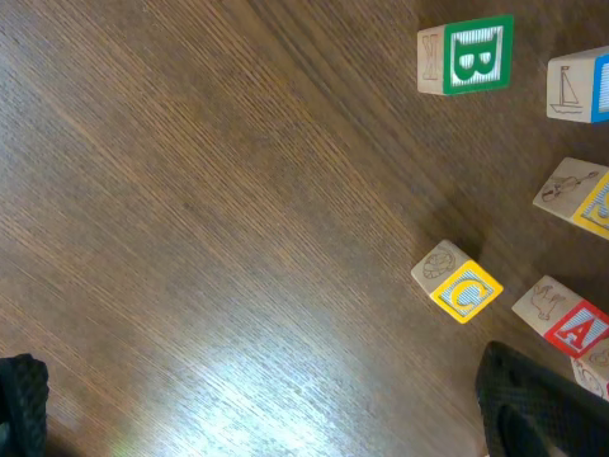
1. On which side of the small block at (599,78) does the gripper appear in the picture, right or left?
left
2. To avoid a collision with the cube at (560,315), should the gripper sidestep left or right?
left
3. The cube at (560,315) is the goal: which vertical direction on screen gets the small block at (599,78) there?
down
